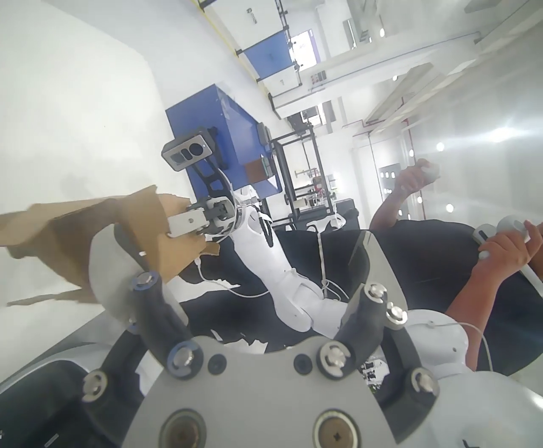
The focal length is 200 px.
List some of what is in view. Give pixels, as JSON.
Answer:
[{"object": "carton", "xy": [85, 229]}]

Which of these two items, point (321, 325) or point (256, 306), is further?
point (256, 306)

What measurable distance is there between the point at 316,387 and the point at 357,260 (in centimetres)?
7.4

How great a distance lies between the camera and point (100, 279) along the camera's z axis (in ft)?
0.26

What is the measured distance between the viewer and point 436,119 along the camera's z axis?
5551 millimetres

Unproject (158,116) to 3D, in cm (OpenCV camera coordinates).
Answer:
(-30.9, -31.2, 57.9)

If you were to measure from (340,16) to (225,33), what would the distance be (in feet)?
12.25

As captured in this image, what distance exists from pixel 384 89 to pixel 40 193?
8.34 m

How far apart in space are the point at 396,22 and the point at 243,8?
162.36 inches

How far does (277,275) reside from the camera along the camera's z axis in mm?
473

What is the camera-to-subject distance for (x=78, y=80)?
0.37m

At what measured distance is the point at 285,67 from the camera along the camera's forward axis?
15.426 feet

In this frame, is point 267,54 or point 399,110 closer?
point 267,54

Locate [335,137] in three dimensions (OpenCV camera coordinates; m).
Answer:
(2.484, -2.983, 6.934)

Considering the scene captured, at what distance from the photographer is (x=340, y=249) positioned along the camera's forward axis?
0.66 meters

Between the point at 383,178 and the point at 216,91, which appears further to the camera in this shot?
the point at 383,178

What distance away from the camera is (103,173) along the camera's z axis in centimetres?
39.0

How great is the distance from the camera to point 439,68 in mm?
4434
